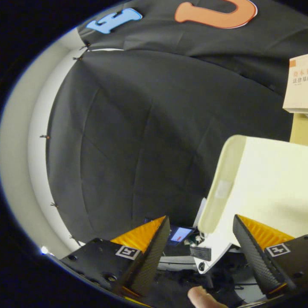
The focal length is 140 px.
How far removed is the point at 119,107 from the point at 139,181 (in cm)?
54.1

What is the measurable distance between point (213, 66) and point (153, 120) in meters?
0.503

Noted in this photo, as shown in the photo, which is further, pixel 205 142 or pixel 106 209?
pixel 106 209

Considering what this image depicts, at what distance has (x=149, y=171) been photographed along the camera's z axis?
2.749ft

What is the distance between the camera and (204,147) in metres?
0.760

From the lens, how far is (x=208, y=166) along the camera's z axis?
2.610ft

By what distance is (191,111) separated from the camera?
27.81 inches

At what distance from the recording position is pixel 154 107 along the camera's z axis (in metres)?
0.767

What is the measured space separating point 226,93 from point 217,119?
0.185 meters

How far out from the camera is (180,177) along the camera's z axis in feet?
2.750

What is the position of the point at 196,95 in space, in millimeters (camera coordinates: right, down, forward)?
(206, -372, 666)

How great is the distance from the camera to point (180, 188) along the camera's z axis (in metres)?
0.852

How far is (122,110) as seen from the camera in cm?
80.8

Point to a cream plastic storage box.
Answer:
(293, 183)

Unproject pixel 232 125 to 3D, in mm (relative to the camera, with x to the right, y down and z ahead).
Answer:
(413, -185, 649)

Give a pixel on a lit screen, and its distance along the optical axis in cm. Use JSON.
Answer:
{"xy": [181, 234], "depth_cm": 67.4}

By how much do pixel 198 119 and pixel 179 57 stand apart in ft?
1.509

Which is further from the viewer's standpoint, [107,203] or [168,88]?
[107,203]
